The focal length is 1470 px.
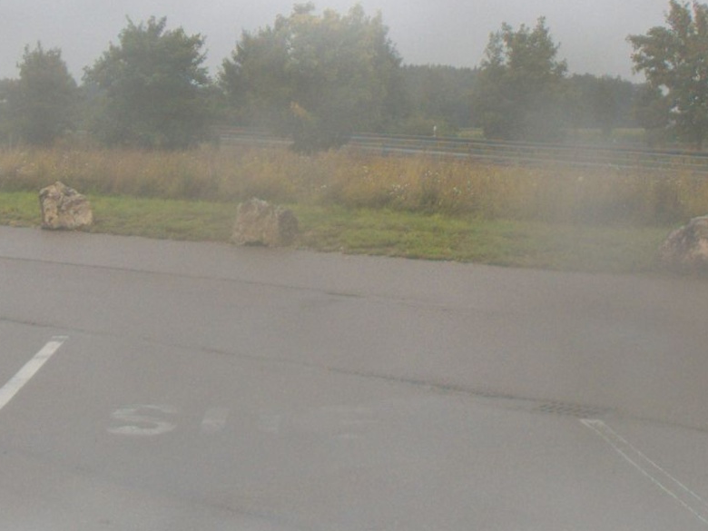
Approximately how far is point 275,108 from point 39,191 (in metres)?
29.2

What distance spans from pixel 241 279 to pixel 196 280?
1.64 ft

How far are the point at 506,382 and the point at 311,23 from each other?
154ft

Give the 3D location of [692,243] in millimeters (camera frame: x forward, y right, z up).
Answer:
(15980, 3601, 237)

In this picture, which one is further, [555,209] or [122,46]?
[122,46]

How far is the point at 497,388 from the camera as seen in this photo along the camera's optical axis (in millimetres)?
9793

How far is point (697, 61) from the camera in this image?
214ft

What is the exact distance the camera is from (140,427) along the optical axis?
818 cm

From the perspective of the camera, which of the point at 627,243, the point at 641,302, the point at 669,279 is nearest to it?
the point at 641,302

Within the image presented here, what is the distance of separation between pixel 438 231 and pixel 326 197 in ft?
12.4

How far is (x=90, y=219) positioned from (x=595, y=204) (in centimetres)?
788

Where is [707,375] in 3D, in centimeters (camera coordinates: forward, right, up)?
(1020, 239, -70)

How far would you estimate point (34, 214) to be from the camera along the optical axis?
79.9ft

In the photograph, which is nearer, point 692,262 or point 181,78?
point 692,262

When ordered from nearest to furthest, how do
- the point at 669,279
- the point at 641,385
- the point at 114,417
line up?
the point at 114,417
the point at 641,385
the point at 669,279

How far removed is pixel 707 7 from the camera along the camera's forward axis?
67.3 meters

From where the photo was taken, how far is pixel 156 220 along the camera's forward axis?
73.9 feet

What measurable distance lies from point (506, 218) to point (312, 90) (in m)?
35.8

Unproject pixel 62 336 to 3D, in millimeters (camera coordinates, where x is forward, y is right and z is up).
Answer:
(12032, -2406, -561)

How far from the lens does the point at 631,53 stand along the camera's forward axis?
215ft

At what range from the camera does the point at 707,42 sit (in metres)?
66.8

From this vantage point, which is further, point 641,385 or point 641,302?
point 641,302

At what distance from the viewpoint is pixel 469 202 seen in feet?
70.2
